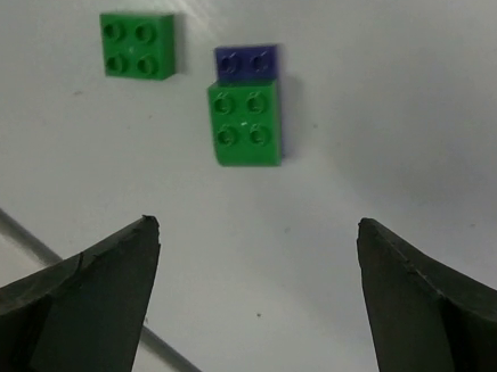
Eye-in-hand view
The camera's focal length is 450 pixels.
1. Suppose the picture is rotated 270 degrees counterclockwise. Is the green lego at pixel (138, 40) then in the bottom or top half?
Top
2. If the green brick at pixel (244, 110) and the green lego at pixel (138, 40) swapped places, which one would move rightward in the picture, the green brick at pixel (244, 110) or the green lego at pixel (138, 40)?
The green lego
